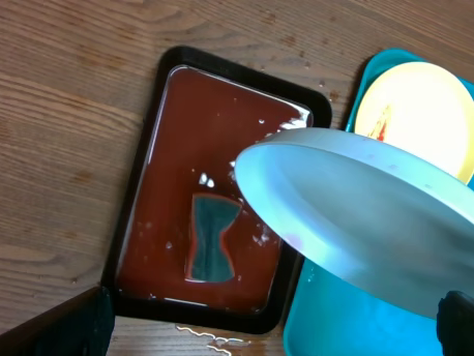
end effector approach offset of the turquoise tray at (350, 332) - 9.1 in.
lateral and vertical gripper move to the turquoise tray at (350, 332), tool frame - Right: 3.7 in and down: 11.1 in.
